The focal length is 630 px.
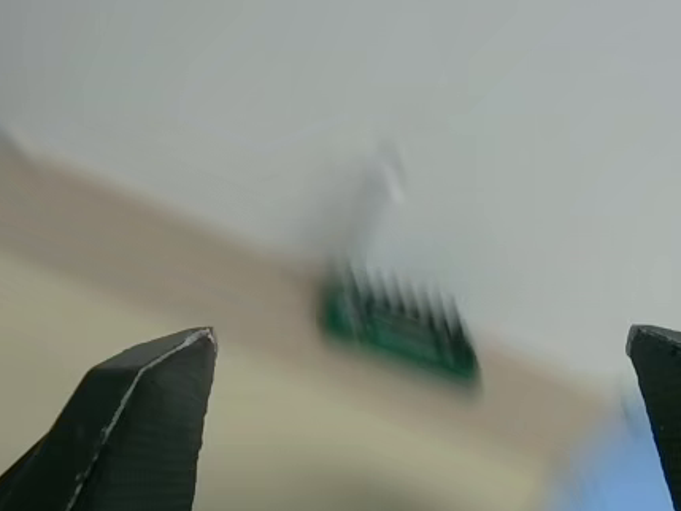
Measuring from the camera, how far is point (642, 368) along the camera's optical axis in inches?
3.79

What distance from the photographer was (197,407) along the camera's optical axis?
92 millimetres

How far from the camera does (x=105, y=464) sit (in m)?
0.062

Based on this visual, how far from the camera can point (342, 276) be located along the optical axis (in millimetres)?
627

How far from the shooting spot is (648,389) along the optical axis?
0.306ft

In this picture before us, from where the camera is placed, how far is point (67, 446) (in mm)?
63

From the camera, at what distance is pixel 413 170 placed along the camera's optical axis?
0.618m

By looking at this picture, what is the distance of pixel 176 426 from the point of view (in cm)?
8.2

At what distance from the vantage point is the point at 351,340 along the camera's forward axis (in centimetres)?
55.1

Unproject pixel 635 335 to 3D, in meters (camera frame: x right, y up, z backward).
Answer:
(0.048, -0.013, -0.099)
